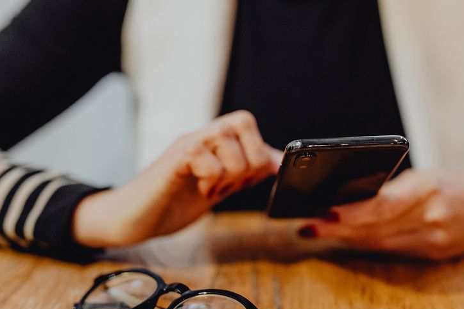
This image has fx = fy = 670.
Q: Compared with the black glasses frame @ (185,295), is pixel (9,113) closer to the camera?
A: Nope.
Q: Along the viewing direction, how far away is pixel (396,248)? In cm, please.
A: 51.4 cm.
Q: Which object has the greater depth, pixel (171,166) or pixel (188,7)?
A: Pixel (188,7).
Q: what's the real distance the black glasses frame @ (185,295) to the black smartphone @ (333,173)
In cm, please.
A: 12.2 cm.
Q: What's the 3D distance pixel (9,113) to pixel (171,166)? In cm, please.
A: 22.7 cm.
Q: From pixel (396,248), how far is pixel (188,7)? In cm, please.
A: 32.6 cm.
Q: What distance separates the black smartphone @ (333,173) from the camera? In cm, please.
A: 44.5 cm.
